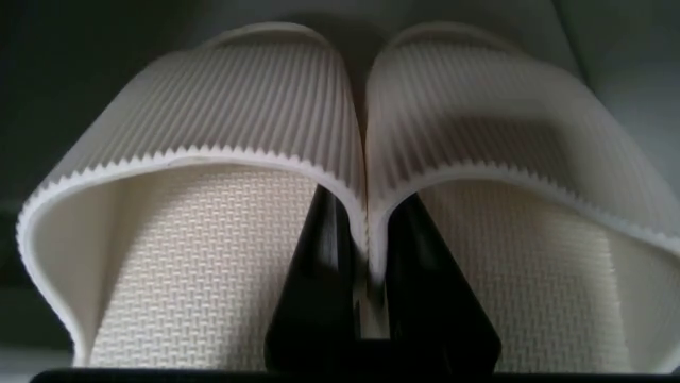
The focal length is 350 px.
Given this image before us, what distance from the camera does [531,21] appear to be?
0.769 feet
